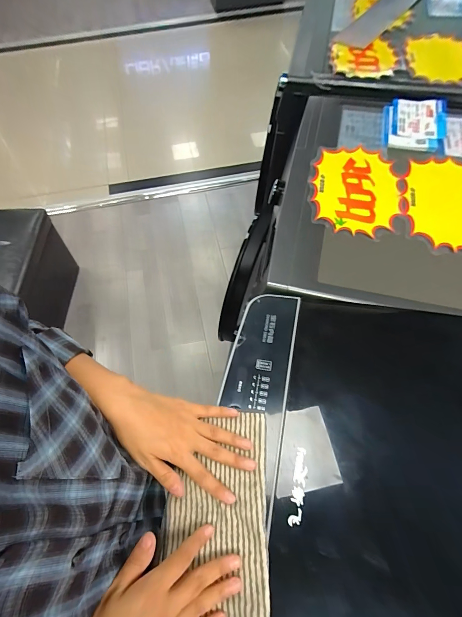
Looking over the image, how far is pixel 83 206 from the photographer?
80.49 inches

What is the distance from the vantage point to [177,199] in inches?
84.87

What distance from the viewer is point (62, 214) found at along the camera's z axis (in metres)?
2.02

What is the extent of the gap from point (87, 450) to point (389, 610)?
328mm

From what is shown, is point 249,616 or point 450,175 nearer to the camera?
point 249,616

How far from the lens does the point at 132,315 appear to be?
161.9 cm

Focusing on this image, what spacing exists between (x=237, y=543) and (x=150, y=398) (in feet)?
0.58

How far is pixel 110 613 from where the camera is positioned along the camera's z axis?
0.661 feet

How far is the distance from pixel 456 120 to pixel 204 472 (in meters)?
0.96

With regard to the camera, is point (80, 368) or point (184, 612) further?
point (80, 368)

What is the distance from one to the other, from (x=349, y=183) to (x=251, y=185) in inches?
63.93

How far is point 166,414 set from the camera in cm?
32.3

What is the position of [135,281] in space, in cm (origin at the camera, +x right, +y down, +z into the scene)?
(-59.3, -13.9, 172.7)

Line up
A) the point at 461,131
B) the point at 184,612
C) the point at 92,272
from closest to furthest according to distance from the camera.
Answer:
the point at 184,612, the point at 461,131, the point at 92,272

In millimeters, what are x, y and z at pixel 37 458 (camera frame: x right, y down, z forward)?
(-133, 103, 171)

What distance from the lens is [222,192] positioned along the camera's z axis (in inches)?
86.80

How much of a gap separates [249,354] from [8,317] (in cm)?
28.5

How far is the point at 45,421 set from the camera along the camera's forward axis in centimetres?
19.0

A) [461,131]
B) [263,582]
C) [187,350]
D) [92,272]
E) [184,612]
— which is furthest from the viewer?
[92,272]

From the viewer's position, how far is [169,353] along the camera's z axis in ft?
5.02

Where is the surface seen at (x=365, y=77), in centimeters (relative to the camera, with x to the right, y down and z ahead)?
(33.6, -59.2, 91.5)

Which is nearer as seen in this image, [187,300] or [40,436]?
[40,436]

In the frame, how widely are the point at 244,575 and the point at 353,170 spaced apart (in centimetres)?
73.5
